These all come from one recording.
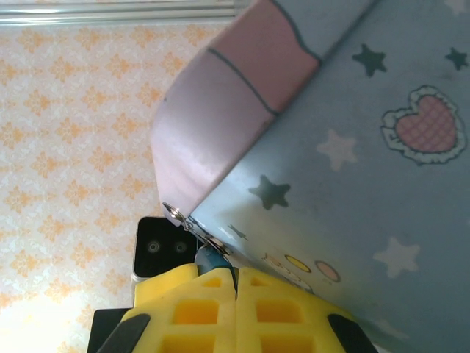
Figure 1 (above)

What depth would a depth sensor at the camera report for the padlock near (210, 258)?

Approx. 110 millimetres.

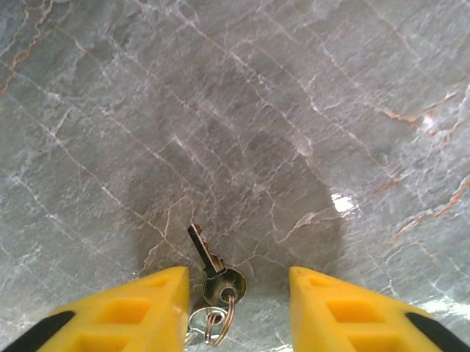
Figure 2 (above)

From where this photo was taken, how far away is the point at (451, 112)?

Approx. 80 millimetres.

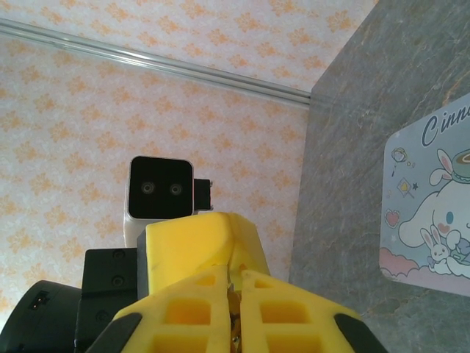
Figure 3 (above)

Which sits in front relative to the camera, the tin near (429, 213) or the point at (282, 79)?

The tin near (429, 213).

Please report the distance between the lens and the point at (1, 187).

Approx. 705 millimetres.

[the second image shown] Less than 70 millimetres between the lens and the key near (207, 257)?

No.

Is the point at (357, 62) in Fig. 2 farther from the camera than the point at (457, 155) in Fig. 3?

No.

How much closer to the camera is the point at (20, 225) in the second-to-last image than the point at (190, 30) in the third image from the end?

608 millimetres.

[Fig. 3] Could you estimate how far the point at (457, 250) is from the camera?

Approx. 176 millimetres.

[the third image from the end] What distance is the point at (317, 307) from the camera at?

Approx. 66 millimetres.

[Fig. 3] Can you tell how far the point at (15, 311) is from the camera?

Approx. 184 millimetres.

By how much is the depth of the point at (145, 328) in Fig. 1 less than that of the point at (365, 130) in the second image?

22 millimetres.

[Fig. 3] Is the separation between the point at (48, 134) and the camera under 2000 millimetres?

Yes.

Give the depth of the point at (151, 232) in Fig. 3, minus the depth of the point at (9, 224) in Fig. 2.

24 millimetres.

